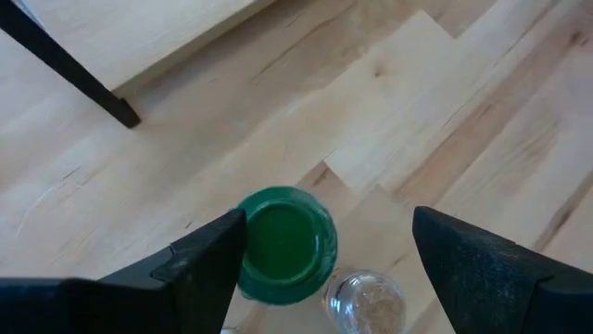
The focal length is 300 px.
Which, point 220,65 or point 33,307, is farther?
point 220,65

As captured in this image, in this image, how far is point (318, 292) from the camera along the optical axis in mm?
213

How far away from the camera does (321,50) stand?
26.2 cm

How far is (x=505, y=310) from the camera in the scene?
6.4cm

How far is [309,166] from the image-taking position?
0.235m

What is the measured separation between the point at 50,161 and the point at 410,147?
10.76 inches

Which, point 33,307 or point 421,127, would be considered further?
point 421,127

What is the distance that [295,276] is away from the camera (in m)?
0.113

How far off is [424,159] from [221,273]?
0.690 ft

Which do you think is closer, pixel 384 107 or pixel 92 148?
pixel 92 148

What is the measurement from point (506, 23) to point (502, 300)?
0.330m

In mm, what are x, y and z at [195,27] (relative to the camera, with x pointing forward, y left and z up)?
(203, 71, 97)

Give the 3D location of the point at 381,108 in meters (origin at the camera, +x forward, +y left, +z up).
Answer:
(0.255, -0.070, 0.052)

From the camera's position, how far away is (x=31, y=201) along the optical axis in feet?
0.673

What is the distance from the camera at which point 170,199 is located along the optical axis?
8.53 inches

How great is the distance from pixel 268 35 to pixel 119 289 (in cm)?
25.3

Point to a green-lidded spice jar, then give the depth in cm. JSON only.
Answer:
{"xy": [282, 243], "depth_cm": 11.5}

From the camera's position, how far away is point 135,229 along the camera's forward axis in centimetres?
20.9
